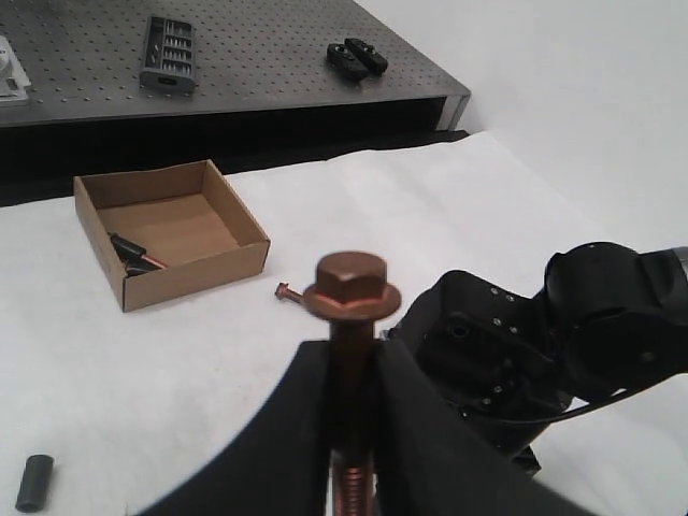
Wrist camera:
Operator: Which way should I slide the crop box to centre the cardboard box at x=180, y=212, right or left?
1. left
2. right
Robot: 1
Operator: Drag the cardboard box at x=180, y=212 horizontally toward the nearest side edge of the frame. Which of its sides is at the back, right or left?
1. right
2. left
Robot: 1
